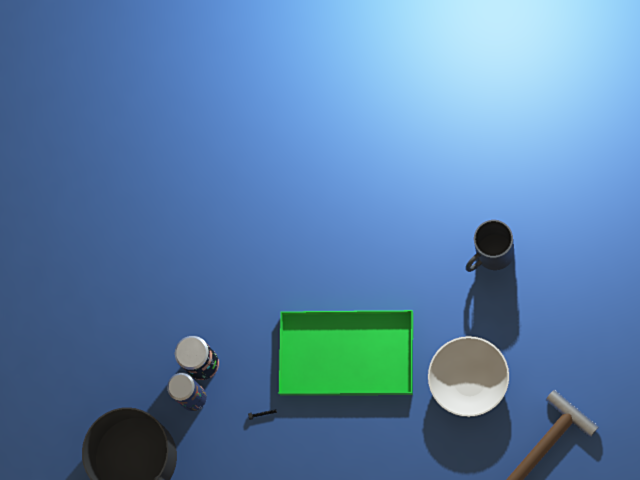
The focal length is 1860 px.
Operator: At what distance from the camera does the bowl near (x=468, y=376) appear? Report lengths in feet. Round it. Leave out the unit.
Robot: 12
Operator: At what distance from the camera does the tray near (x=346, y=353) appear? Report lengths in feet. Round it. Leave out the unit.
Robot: 12
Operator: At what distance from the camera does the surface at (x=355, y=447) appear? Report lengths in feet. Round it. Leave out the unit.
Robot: 12
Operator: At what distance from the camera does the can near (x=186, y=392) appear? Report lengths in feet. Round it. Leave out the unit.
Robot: 12
